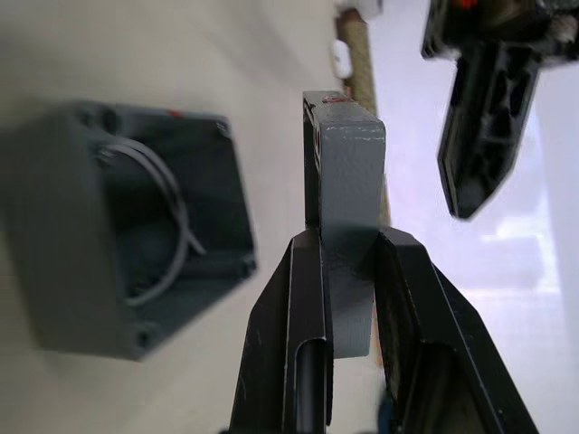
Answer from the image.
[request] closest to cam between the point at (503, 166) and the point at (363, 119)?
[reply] point at (363, 119)
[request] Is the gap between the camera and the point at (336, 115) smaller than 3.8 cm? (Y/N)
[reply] N
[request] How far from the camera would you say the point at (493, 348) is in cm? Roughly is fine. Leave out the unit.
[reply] 6
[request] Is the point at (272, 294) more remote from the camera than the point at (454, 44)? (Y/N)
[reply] N
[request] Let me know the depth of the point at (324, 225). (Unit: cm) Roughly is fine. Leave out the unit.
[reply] 9
